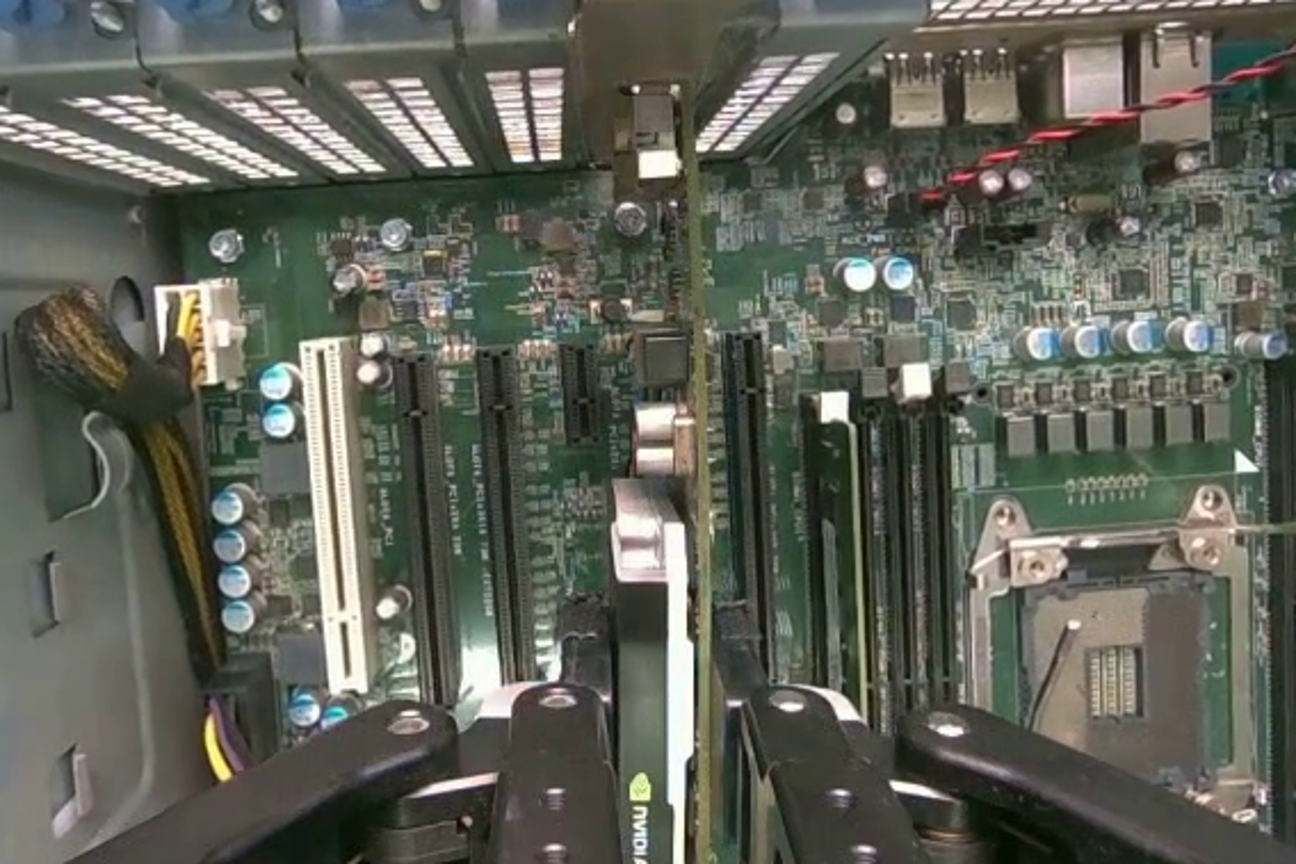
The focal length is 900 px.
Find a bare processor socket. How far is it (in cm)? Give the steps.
Location: (1114, 659)
Endpoints: (974, 654), (1257, 646)
Span in pixels = √((1257 − 974)² + (654 − 646)²) = 283 px
True span ≈ 7.8 cm
Distance from the camera = focal length × true span / span in pixels = 900 × 7.8 / 283 = 24.8 cm
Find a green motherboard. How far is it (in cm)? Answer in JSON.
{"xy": [464, 261], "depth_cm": 22.5}
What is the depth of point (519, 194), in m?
0.224
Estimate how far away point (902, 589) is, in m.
0.231
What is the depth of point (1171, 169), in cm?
22.1
